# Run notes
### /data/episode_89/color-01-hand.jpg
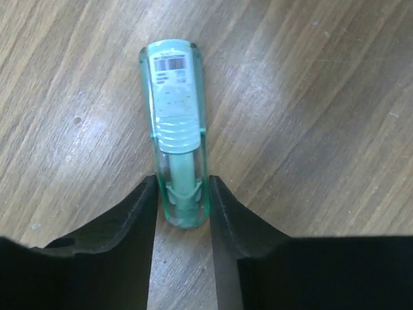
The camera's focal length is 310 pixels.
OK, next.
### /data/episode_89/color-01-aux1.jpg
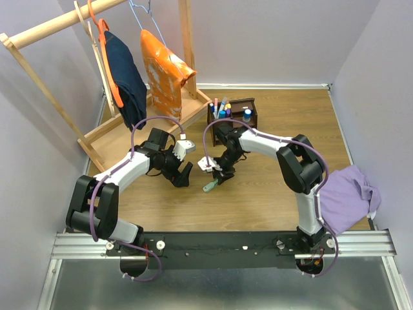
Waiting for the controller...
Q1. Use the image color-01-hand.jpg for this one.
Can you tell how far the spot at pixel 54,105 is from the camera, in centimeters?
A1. 14.8

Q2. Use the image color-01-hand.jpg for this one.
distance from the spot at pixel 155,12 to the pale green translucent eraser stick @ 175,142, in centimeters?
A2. 6.1

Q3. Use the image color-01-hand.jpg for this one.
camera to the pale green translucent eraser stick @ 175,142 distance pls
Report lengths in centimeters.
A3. 13.6

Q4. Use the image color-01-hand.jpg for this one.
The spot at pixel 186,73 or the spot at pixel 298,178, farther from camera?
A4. spot at pixel 298,178

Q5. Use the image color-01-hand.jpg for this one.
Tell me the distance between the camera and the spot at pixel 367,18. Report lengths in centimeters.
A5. 14.2

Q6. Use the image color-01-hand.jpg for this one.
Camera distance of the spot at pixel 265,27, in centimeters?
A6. 14.2

